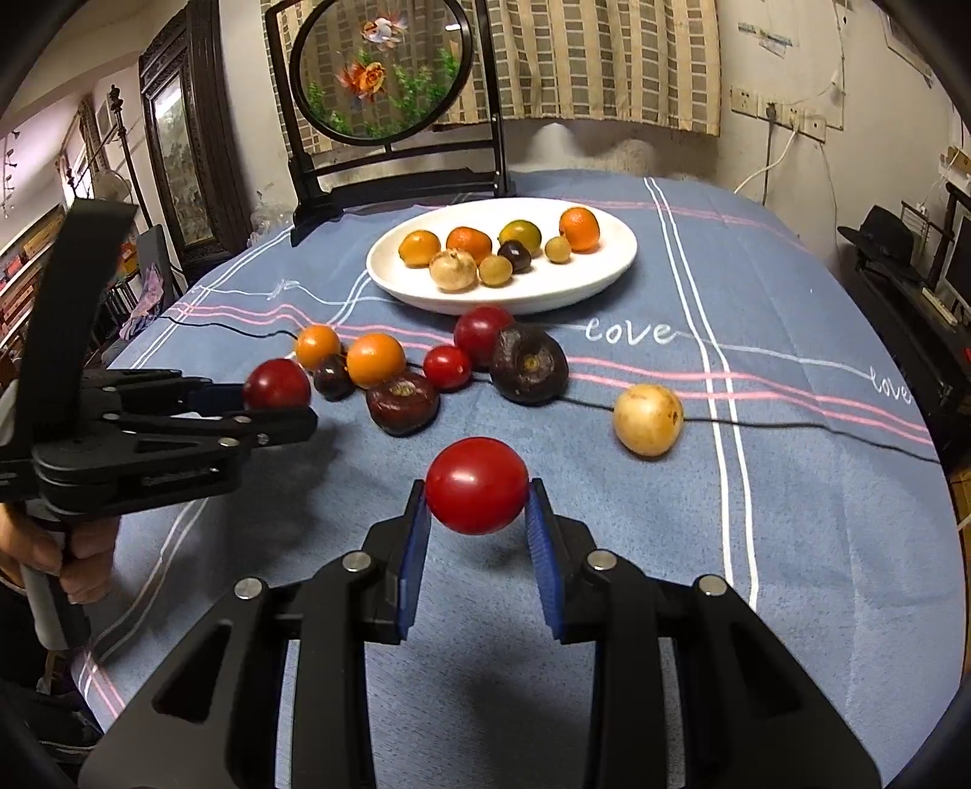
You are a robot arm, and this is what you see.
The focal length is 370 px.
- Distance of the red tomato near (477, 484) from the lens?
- 11.0 cm from the camera.
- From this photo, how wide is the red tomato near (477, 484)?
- Probably around 3.2 cm.
